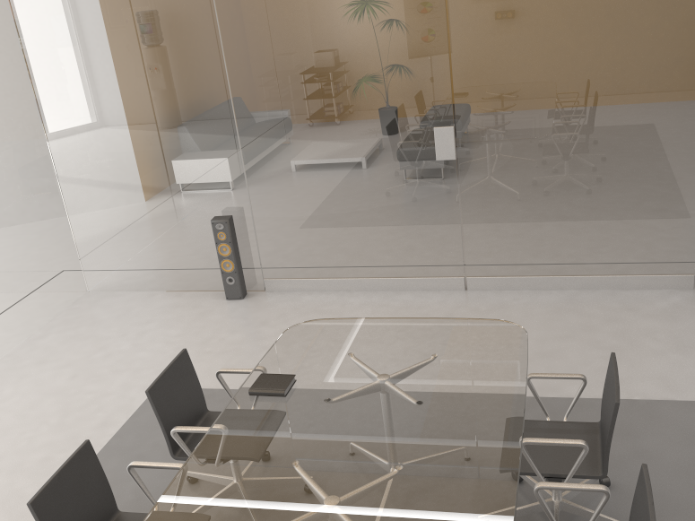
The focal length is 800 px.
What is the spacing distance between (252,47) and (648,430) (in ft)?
12.7

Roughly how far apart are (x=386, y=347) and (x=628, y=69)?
9.15 feet

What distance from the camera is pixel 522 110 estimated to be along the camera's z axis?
5663mm

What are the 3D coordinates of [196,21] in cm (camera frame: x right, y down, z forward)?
(-112, -179, 605)

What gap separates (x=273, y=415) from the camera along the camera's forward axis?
3564 mm

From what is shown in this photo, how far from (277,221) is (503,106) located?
203cm

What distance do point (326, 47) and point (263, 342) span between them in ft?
7.26

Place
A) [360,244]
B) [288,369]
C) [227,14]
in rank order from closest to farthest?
1. [288,369]
2. [227,14]
3. [360,244]

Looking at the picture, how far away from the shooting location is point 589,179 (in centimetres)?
573

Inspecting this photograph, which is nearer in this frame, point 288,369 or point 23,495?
point 288,369

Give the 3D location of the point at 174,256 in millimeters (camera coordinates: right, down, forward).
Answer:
(-1482, -29, 6902)

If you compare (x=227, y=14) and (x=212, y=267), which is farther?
(x=212, y=267)

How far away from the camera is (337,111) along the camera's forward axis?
19.8 ft

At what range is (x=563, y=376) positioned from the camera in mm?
3706

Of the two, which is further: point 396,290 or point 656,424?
point 396,290

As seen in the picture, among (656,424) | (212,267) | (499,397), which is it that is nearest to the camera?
(499,397)

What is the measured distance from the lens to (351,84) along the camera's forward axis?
591cm

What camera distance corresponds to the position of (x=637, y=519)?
274cm

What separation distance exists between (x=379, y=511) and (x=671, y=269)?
3.84m

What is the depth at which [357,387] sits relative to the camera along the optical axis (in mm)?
3696

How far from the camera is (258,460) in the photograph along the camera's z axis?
10.7ft

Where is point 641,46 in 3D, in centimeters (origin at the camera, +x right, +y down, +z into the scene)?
(198, -144, 530)

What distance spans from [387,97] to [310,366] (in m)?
2.63
